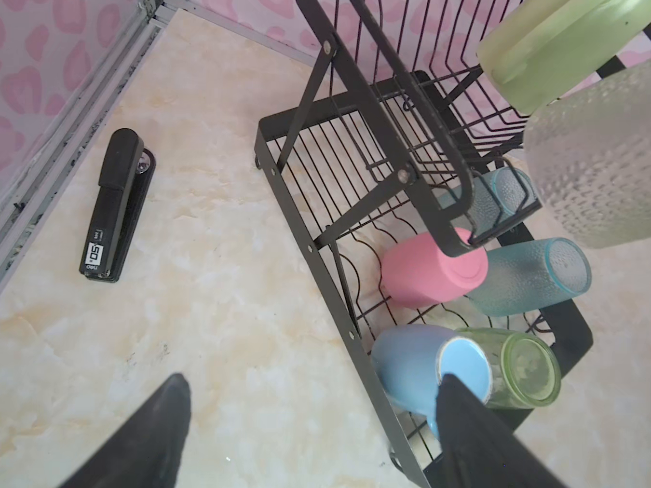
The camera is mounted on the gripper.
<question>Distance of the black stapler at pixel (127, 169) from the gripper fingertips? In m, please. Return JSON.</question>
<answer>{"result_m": 0.321}</answer>
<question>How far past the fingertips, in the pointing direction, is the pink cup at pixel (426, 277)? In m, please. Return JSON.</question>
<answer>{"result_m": 0.204}</answer>
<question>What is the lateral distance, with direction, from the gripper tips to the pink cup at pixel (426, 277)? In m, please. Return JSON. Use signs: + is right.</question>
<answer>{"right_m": 0.123}</answer>
